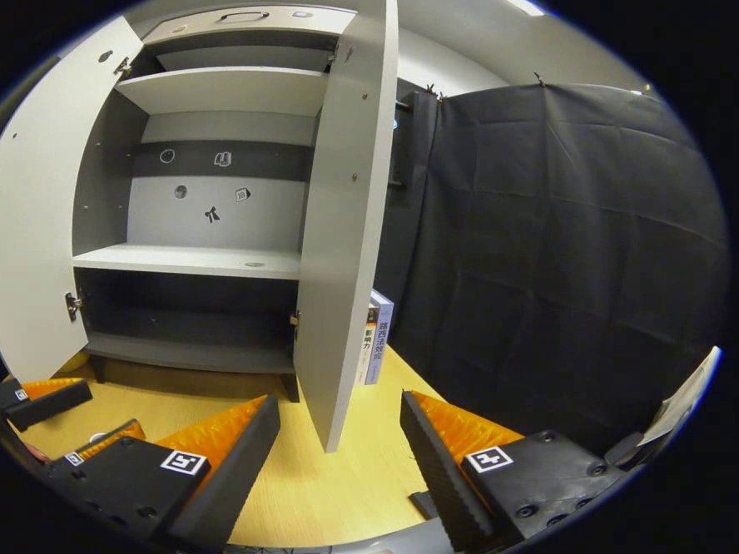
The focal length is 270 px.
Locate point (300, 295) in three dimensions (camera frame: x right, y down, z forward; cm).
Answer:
(-11.2, 3.5, 42.5)

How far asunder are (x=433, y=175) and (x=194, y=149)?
1020 millimetres

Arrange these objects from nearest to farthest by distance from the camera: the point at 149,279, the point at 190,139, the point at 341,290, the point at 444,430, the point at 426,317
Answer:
the point at 444,430
the point at 341,290
the point at 190,139
the point at 149,279
the point at 426,317

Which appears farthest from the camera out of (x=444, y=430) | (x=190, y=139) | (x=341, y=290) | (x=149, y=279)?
(x=149, y=279)

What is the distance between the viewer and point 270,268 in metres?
0.436

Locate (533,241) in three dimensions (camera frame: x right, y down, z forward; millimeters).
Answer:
(589, -141, 816)

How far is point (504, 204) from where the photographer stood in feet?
2.951

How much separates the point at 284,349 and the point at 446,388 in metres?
0.843

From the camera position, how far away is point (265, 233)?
63.0 cm

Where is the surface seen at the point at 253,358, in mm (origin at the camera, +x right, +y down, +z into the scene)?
(-240, 196, 498)

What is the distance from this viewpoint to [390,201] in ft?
3.736

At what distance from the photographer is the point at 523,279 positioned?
845 millimetres

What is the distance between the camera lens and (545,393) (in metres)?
0.718

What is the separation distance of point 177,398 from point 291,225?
570 millimetres

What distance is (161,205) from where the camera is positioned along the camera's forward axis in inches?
19.60

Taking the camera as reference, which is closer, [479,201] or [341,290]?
[341,290]

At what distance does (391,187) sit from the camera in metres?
1.122

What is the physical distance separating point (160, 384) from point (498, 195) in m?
1.303

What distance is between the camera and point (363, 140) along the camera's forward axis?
203 mm

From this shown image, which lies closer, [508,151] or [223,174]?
[223,174]

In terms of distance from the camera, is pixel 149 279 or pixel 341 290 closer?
pixel 341 290

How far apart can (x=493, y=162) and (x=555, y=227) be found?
1.321ft

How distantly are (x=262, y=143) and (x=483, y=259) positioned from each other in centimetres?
88.7
